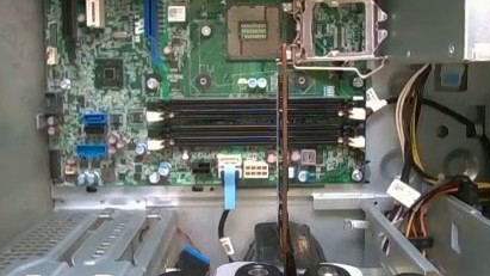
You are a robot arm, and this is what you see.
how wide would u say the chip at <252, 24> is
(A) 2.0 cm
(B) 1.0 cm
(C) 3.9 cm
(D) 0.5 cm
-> C
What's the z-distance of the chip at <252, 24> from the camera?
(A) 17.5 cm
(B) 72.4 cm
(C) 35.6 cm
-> C
